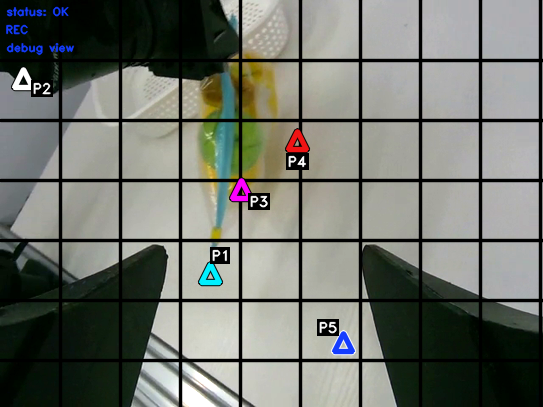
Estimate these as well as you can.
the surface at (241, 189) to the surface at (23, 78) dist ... 23.3 centimetres
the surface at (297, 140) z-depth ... 45.3 centimetres
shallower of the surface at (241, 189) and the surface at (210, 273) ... The surface at (241, 189)
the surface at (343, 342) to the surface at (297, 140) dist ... 25.8 centimetres
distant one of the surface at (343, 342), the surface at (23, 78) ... The surface at (343, 342)
